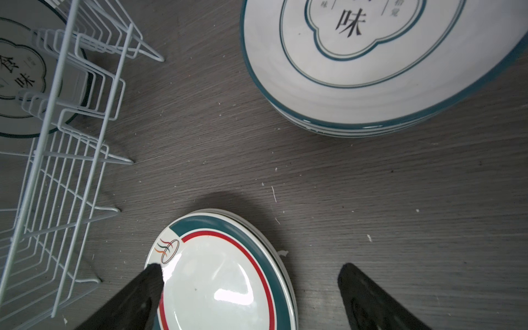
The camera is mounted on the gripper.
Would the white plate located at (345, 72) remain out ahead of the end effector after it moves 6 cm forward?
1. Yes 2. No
1. Yes
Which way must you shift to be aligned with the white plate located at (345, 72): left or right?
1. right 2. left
1. right
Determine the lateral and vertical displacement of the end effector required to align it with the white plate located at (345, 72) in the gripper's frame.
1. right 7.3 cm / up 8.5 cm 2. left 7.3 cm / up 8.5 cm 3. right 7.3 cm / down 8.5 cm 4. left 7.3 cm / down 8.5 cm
1. right 7.3 cm / up 8.5 cm
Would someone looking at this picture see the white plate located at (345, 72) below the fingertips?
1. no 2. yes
1. no
